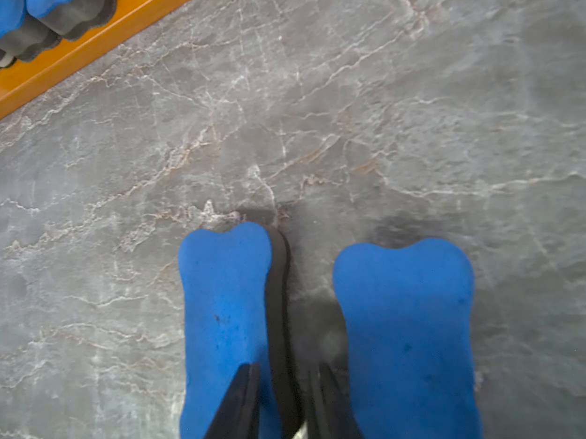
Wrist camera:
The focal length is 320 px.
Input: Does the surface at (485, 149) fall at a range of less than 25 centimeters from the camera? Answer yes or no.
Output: Yes.
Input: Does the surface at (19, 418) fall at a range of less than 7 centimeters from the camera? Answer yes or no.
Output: No.
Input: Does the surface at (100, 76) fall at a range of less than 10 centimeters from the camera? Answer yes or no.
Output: No.
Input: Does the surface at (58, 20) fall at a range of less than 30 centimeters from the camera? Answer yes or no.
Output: Yes.
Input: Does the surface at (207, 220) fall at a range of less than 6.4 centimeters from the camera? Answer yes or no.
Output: No.
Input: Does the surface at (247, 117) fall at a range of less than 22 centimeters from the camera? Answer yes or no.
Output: Yes.
